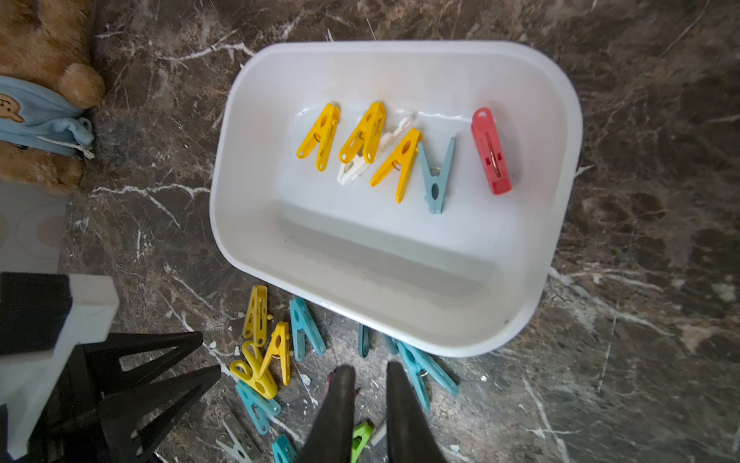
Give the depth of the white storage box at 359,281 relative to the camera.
Approximately 0.223 m.
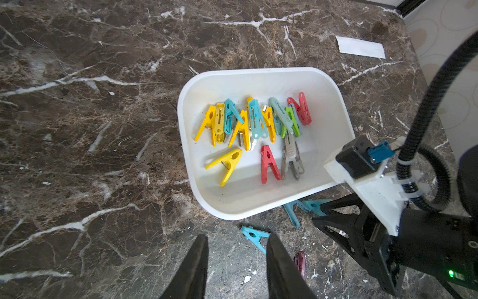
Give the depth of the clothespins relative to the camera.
Approximately 0.238 m.
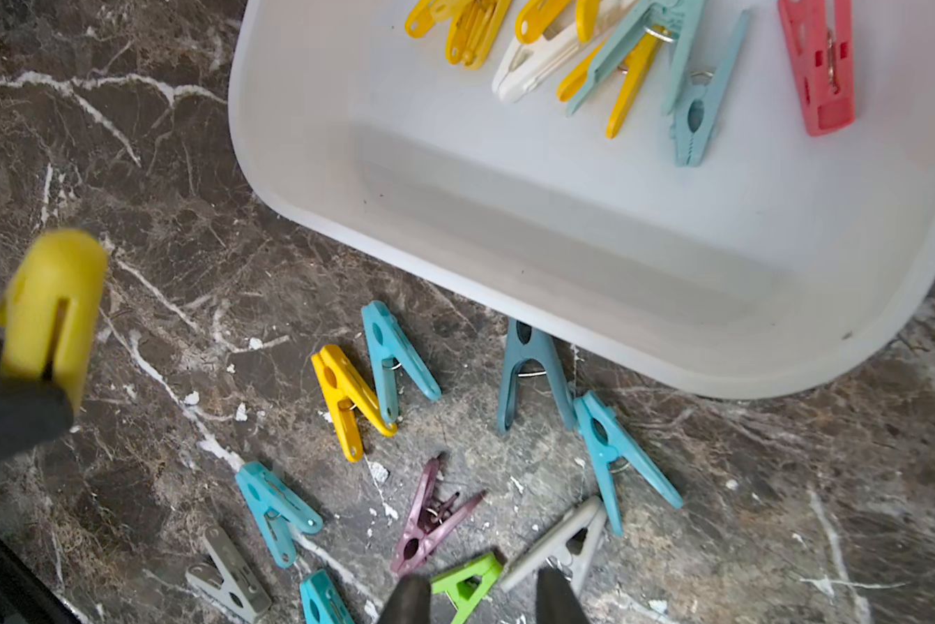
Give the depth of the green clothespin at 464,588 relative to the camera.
Approximately 0.223 m.
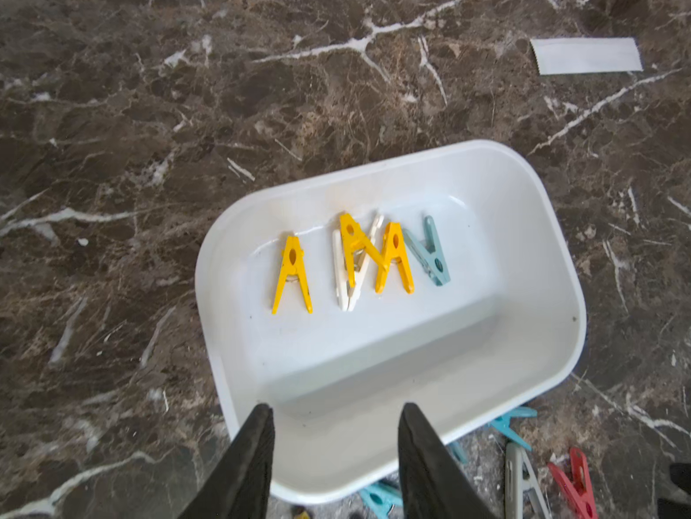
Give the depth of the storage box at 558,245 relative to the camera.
Approximately 0.211 m.
